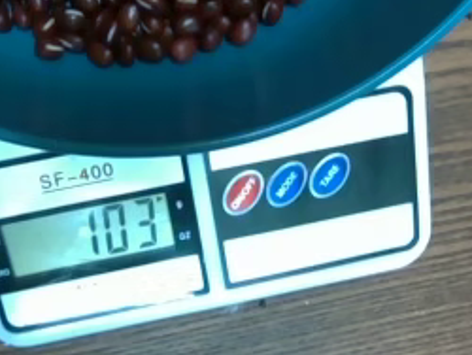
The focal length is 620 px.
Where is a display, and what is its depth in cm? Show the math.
Position in the image: (82, 236)
Edges: (7, 251), (170, 218)
Apparent span = sqrt((170 - 7)^2 + (251 - 218)^2) = 166 px
True span ≈ 5.2 cm
Depth = focal length * true span / apparent span = 620 * 5.2 / 166 = 19.4 cm
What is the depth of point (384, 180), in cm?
20.1
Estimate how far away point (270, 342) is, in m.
0.227
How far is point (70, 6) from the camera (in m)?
0.152
